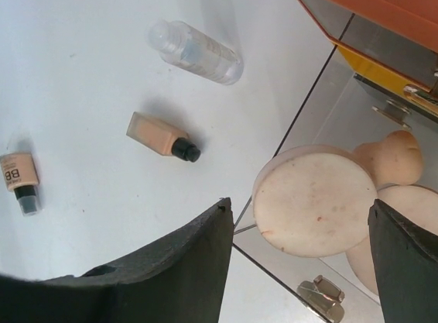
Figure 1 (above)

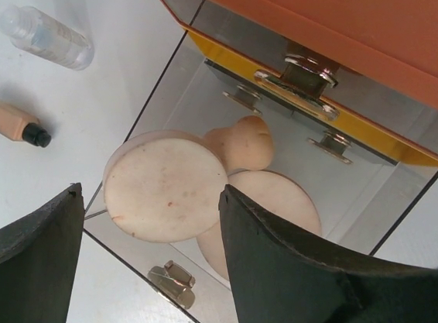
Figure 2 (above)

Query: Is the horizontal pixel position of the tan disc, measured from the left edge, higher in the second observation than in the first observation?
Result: no
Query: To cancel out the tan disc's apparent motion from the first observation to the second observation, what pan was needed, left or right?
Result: left
